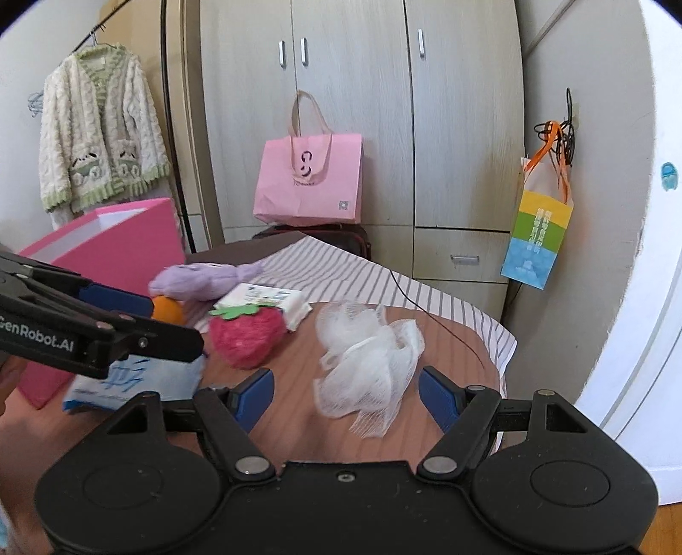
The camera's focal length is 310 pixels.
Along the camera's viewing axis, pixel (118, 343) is 0.103m out.
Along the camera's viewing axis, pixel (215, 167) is 1.008m out.
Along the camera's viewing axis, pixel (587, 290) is 0.437m out.
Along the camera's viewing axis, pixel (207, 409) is 0.079m out.
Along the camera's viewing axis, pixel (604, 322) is 0.369m out.
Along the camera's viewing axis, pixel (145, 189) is 1.041m out.
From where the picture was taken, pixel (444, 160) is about 0.861m away.
